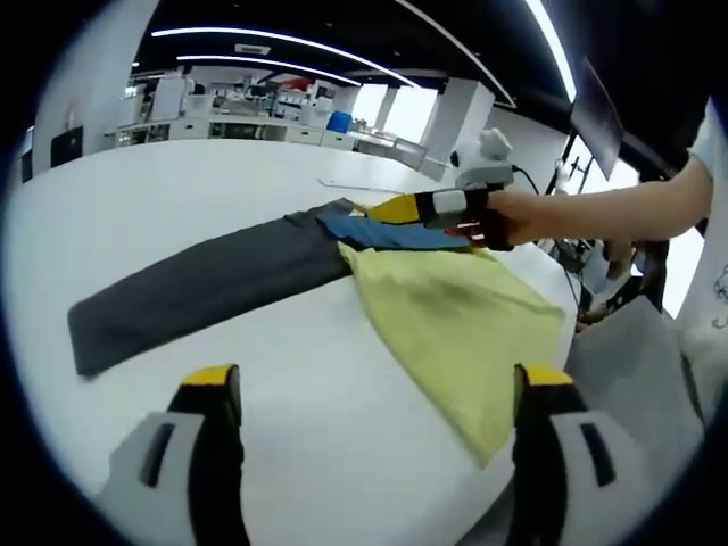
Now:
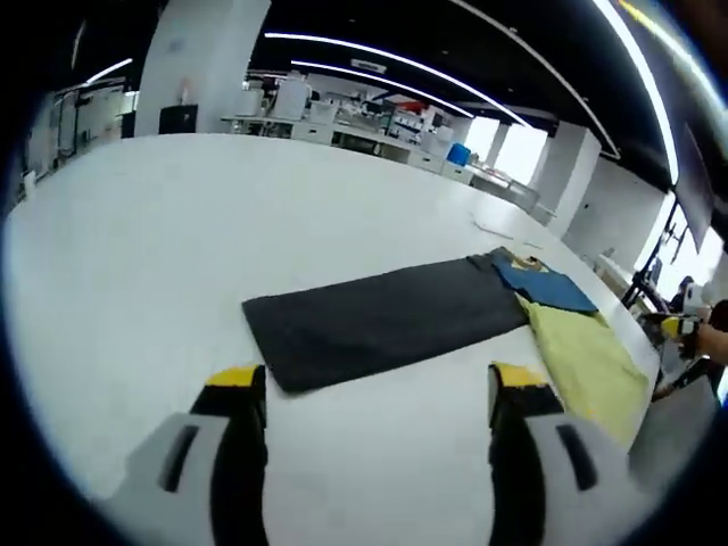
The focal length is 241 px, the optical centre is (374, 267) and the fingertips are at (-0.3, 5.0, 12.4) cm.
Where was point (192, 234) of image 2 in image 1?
out of view
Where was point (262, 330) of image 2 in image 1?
[76, 330]
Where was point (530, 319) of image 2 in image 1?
[351, 266]
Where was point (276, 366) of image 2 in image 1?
[82, 357]
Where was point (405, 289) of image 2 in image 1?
[196, 263]
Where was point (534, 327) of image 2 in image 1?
[355, 274]
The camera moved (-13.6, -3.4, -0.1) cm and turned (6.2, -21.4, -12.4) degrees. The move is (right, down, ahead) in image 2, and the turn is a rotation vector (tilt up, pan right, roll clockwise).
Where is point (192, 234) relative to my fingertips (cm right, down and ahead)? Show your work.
In image 1: out of view, so can't triangulate
Estimated depth ≈ 22.6 cm
Right of the camera ≈ -21.8 cm
Down from the camera ≈ -3.9 cm
Offset = (right, down, depth) − fingertips = (-21.8, -3.9, 22.6) − (-0.3, 5.0, 12.4) = (-21.5, -8.9, 10.2) cm
If I closed now, would that point be between the fingertips? no
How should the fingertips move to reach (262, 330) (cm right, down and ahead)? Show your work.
In image 1: (76, 330)
Lens distortion: too large to triangulate
Estimated depth ≈ 16.6 cm
Right of the camera ≈ -8.6 cm
Down from the camera ≈ 4.8 cm
Offset = (right, down, depth) − fingertips = (-8.6, 4.8, 16.6) − (-0.3, 5.0, 12.4) = (-8.3, -0.2, 4.2) cm
If I closed now, would that point be between the fingertips? no
